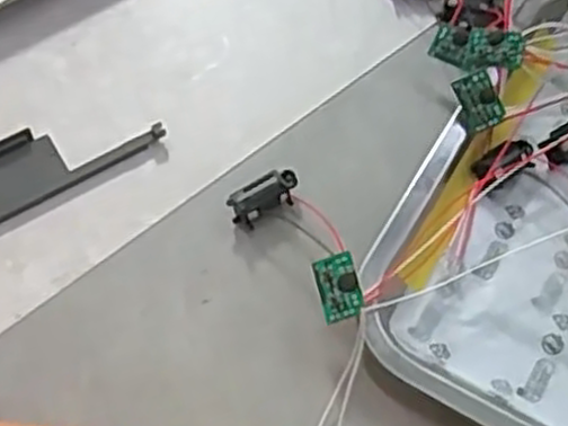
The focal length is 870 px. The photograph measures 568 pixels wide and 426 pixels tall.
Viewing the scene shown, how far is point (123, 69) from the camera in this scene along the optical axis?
0.471 m

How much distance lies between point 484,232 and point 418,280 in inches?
2.03

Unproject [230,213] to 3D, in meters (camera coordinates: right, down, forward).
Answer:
(-0.026, 0.000, 0.426)

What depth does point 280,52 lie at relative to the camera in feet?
1.560

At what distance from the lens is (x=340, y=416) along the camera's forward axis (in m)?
0.382

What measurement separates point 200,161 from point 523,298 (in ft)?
0.563

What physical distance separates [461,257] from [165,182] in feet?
0.493

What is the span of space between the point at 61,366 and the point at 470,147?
21.6 cm

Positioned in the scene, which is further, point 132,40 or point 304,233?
point 132,40

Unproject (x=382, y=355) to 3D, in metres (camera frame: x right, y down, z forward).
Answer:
(0.042, 0.061, 0.377)

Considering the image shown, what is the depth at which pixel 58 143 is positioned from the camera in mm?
443

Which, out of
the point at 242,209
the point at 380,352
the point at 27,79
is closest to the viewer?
the point at 380,352

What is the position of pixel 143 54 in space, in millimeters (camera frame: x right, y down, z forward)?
(-76, -86, 476)

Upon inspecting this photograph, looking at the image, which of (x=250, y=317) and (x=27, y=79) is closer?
(x=250, y=317)

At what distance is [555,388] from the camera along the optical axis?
1.268 ft

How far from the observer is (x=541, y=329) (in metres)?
0.398

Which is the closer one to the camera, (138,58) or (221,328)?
(221,328)

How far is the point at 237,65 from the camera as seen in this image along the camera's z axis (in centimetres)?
47.3

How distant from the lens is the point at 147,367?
1.287 feet

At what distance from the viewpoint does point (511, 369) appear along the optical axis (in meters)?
0.391

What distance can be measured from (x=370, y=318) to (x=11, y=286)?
0.543ft

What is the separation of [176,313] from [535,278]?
168 millimetres

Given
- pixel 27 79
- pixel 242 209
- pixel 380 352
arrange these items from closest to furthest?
1. pixel 380 352
2. pixel 242 209
3. pixel 27 79
